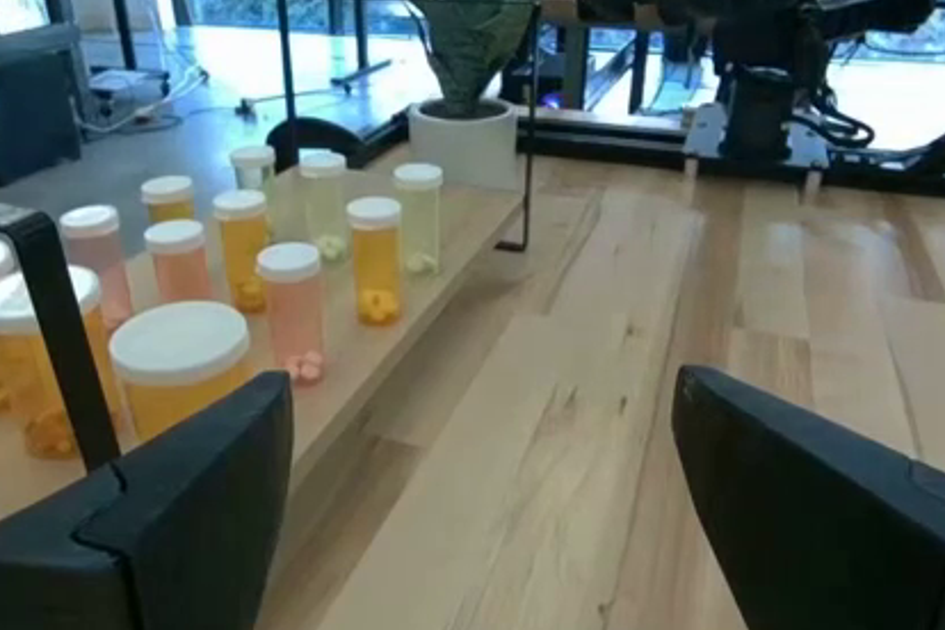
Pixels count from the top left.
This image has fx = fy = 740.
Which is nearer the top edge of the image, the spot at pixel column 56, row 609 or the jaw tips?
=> The jaw tips are closer to the top edge than the spot at pixel column 56, row 609.
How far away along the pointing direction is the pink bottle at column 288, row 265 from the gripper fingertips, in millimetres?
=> 192 millimetres from the fingertips.
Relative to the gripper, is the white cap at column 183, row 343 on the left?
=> yes
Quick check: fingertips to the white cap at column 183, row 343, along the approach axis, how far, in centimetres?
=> Looks like 12.8 centimetres.
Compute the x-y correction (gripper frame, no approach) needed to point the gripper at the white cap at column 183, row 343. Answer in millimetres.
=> Aligning the claw with the white cap at column 183, row 343 in the gripper frame takes 88 millimetres to the left and 51 millimetres down.
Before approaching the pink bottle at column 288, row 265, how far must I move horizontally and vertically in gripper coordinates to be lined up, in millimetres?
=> Go 63 millimetres to the left and 46 millimetres down.
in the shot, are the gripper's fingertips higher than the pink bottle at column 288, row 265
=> No.
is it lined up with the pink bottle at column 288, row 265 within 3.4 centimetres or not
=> no
